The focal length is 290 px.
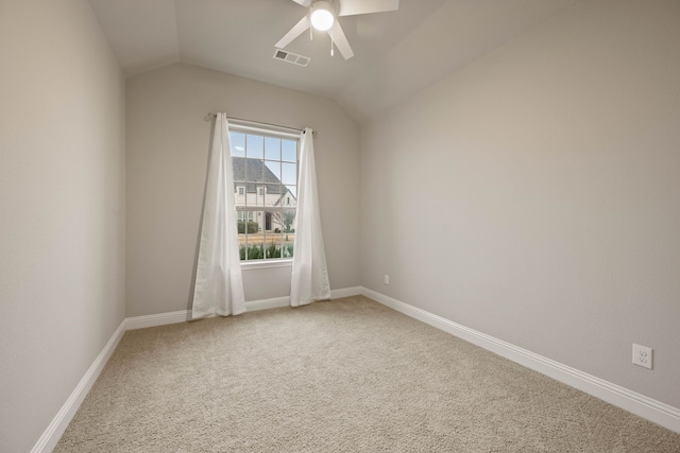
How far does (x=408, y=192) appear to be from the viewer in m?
3.38

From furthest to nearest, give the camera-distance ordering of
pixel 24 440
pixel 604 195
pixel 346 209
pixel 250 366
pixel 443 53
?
pixel 346 209
pixel 443 53
pixel 250 366
pixel 604 195
pixel 24 440

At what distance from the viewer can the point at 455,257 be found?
2812 millimetres

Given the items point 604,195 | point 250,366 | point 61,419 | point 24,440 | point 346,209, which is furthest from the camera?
point 346,209

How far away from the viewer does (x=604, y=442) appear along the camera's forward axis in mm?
1438

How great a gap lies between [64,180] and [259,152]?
2.29m

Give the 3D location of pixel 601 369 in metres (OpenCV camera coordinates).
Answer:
(1.65, 0.90, 1.81)

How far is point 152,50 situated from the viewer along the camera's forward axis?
2.67 meters

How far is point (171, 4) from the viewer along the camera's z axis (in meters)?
2.18

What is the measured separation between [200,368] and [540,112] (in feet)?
10.4

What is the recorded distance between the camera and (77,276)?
176 cm

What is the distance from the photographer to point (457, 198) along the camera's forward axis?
2.78m

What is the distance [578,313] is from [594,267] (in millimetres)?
327

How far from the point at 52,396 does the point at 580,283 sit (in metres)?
3.10

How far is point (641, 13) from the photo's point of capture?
5.42 feet

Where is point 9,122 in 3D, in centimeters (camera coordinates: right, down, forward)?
(-128, -40, 112)

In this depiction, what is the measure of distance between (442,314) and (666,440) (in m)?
1.62

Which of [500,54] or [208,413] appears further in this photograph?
[500,54]

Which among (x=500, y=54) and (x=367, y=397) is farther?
(x=500, y=54)

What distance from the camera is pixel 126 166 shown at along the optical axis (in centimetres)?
288

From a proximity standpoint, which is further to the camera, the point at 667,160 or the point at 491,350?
the point at 491,350

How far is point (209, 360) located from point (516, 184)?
2822 millimetres

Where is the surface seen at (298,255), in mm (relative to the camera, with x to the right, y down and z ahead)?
(-543, 371, 3727)
